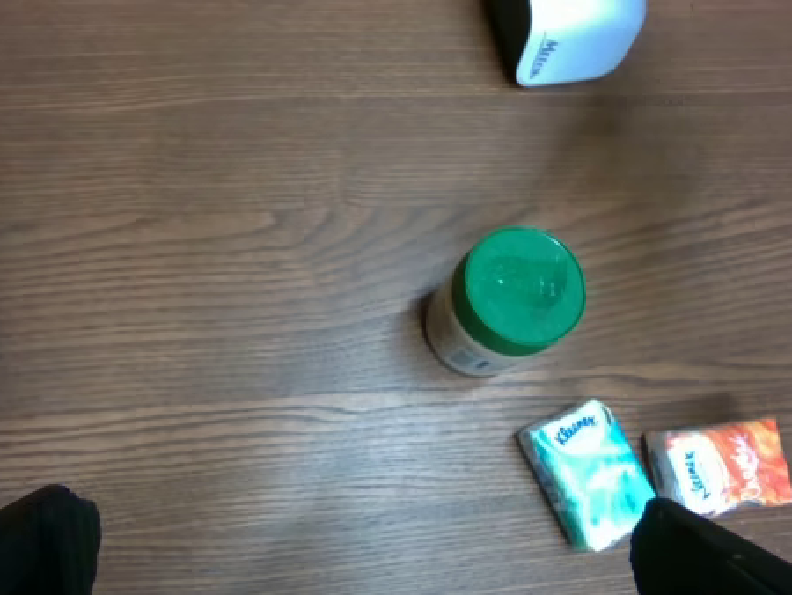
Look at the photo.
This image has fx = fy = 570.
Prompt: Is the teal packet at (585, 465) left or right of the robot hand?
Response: Right, I think.

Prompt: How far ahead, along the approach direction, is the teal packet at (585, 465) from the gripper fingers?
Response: 18.5 cm forward.

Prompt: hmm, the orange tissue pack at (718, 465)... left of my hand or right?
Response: I'm going with right.

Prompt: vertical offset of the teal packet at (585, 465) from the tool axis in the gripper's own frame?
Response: Shift 14.6 cm down.

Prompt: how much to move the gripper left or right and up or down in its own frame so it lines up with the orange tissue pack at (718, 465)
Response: Shift 21.0 cm right and 15.2 cm down.

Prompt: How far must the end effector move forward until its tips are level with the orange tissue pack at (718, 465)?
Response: I'd say 19.2 cm.

